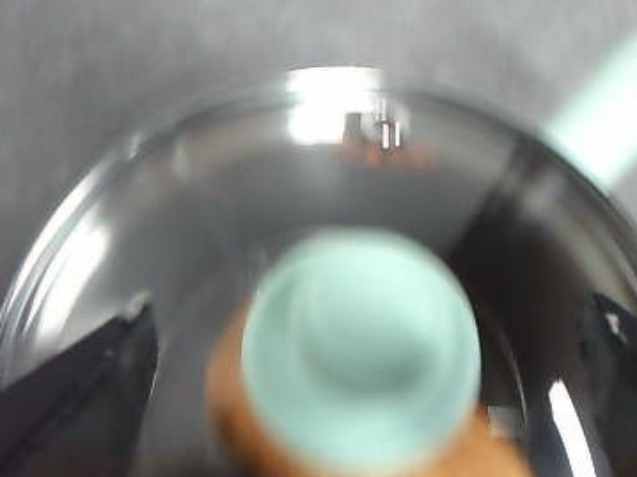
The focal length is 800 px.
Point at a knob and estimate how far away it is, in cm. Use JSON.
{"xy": [361, 350], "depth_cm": 14.4}
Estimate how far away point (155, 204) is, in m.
0.20
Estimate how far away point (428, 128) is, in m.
0.22
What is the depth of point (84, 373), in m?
0.10
